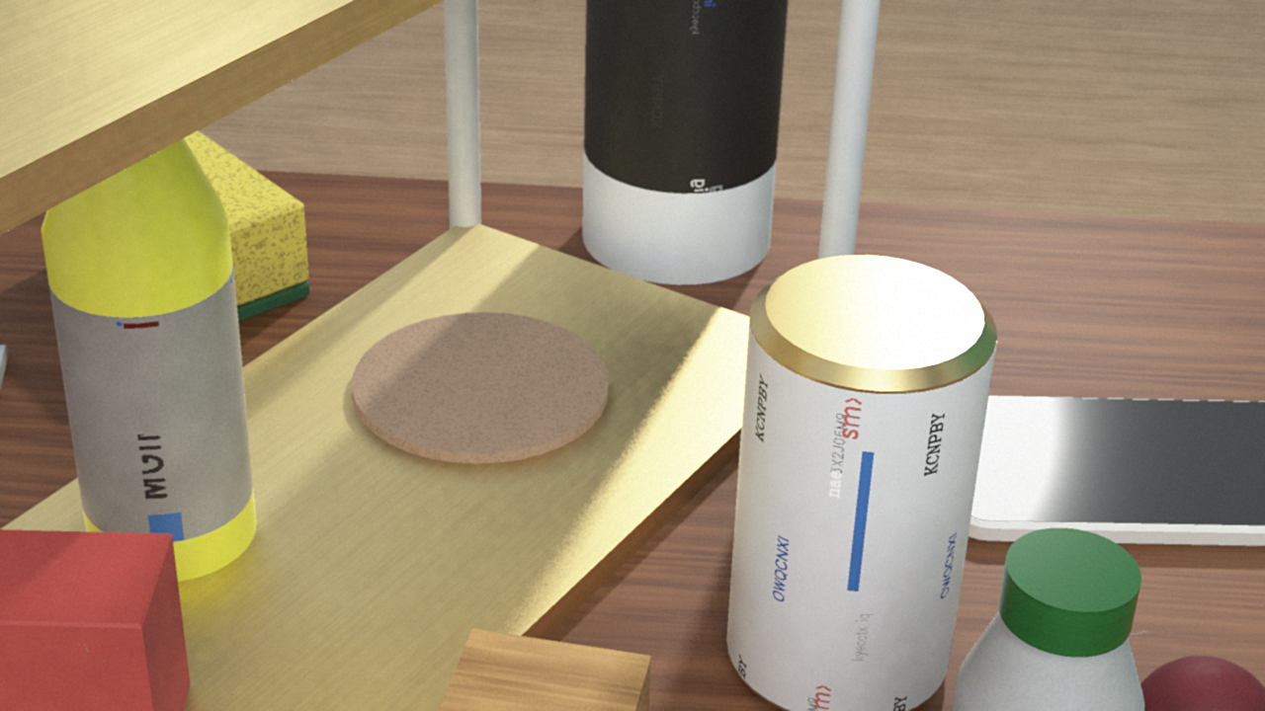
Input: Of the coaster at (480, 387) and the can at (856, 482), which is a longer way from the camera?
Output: coaster
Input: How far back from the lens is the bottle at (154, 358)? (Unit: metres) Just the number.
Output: 0.566
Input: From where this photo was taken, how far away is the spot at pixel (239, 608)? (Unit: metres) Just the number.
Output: 0.599
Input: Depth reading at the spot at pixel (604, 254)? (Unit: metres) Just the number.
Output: 0.793
